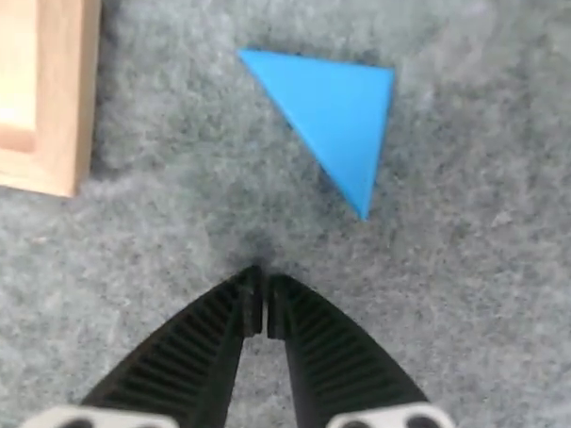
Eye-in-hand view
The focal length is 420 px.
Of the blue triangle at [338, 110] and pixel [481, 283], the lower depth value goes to the blue triangle at [338, 110].
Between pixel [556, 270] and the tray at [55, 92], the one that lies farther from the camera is pixel [556, 270].
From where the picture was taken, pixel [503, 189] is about eleven centimetres away.
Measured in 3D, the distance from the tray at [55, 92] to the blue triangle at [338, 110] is six centimetres.
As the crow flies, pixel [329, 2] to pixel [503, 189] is six centimetres.
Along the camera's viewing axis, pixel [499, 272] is twelve centimetres out.
